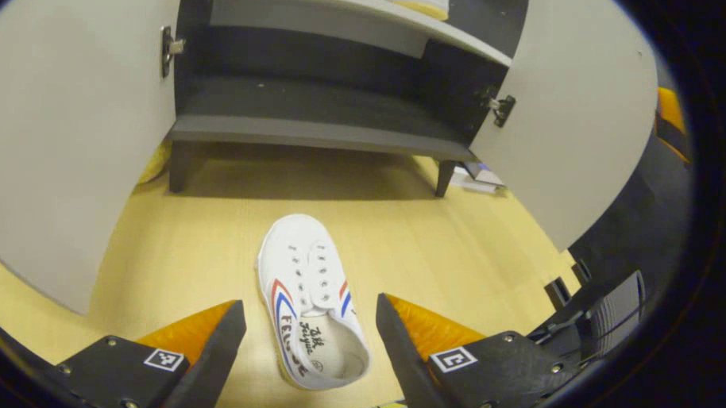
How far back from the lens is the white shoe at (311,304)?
224 mm
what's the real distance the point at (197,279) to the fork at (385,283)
not visible
